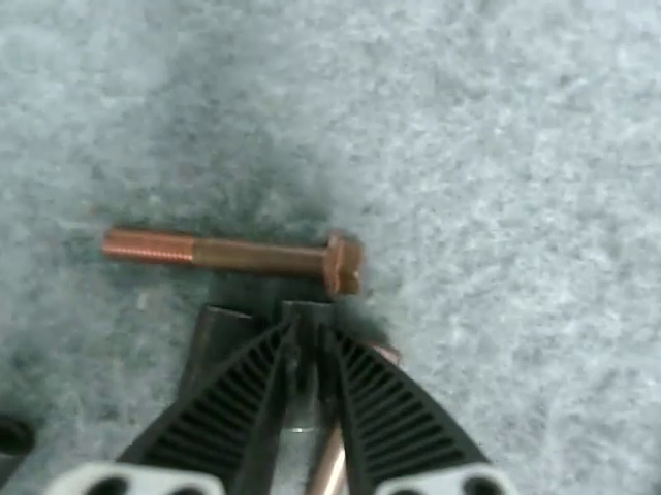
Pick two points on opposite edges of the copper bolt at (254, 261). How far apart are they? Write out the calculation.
Actual size ≈ 6.5 cm
Edge pixels: (116, 258), (361, 264)
Size in the image = √((361 - 116)² + (264 - 258)²) = 245 px
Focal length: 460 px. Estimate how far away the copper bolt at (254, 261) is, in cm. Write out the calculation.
Distance from the camera = focal length · actual size / size in the image = 460 · 6.5 / 245 = 12.2 cm
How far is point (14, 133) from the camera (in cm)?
13.4
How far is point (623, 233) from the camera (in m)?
0.134
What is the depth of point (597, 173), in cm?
13.6
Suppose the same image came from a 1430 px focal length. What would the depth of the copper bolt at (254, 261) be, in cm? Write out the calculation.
Distance from the camera = focal length · actual size / size in the image = 1430 · 6.5 / 245 = 37.9 cm
